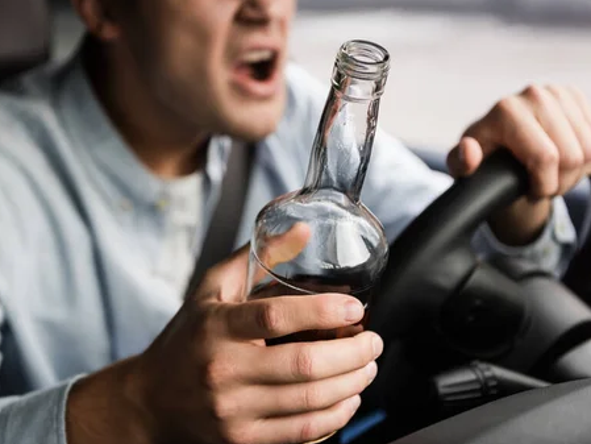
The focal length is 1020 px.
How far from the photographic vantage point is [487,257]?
111 centimetres

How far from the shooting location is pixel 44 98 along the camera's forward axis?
1.31 metres

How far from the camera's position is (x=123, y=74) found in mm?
1347

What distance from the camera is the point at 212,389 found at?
69cm

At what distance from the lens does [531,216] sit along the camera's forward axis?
118 cm

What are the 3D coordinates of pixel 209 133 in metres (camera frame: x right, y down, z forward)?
(-0.12, -0.12, 1.41)

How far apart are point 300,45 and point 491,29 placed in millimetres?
719

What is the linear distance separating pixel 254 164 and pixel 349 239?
70 centimetres

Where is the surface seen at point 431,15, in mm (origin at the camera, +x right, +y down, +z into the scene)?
(406, -619, 3081)

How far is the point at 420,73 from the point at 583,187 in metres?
1.07

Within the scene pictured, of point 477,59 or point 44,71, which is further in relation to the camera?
point 477,59

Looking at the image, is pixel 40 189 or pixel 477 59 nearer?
pixel 40 189

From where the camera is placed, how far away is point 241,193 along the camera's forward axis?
1.40 metres

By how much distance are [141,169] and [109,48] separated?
0.18m

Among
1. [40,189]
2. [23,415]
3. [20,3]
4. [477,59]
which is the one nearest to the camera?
[23,415]

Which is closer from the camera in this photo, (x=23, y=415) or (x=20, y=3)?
(x=23, y=415)

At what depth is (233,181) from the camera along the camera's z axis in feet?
4.61

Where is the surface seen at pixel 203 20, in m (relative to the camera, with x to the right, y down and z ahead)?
(-0.11, -0.23, 1.19)

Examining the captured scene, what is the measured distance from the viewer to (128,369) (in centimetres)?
79

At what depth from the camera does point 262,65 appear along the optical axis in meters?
1.25

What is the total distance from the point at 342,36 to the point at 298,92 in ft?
3.82

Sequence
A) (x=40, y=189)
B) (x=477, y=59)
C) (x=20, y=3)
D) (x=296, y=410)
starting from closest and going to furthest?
(x=296, y=410) → (x=40, y=189) → (x=20, y=3) → (x=477, y=59)

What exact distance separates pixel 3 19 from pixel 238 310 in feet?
3.24
